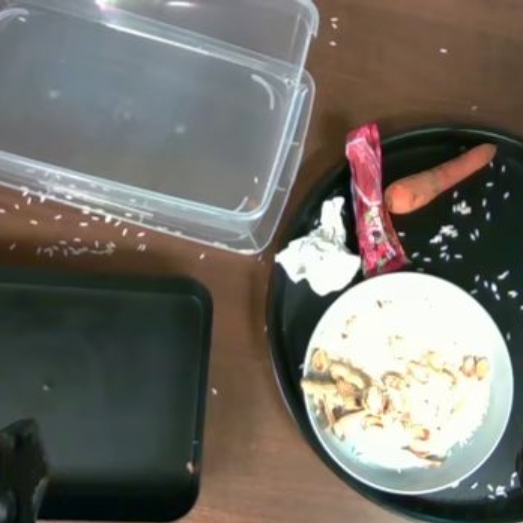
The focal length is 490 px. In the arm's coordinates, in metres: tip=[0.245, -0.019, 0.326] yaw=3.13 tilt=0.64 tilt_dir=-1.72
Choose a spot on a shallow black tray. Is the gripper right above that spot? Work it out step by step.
Shallow black tray: pixel (30, 374)
Going straight down, the gripper lands at: (244, 376)
Gap right in the picture: about -0.178 m
Gap up in the picture: about 0.000 m
Picture right, in the arm's axes = (cos(yaw), sin(yaw)) = (cos(3.13), sin(3.13)) = (-1.000, 0.012)
Picture up, in the arm's axes = (-sin(yaw), cos(yaw)) = (-0.012, -1.000)
Move = gap right * picture right + gap up * picture up = -0.178 * (-1.000, 0.012) + 0.000 * (-0.012, -1.000) = (0.178, -0.002) m
Target = tip + move = (0.245, -0.019) + (0.178, -0.002) = (0.423, -0.021) m
Distance to move = sqrt(0.178^2 + (-0.002)^2) = 0.178 m
Lined up (within 0.02 m)? 0.178 >= 0.02, so no
